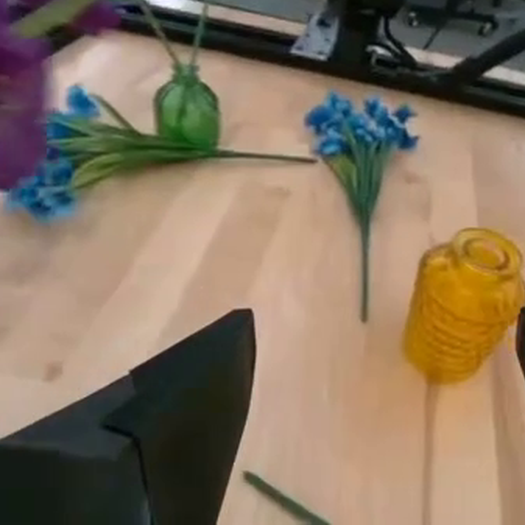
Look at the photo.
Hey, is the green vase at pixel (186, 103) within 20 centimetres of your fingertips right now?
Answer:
No.
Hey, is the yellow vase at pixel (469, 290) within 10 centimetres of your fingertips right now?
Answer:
No.
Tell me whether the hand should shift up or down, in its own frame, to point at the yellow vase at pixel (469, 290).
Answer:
Down.
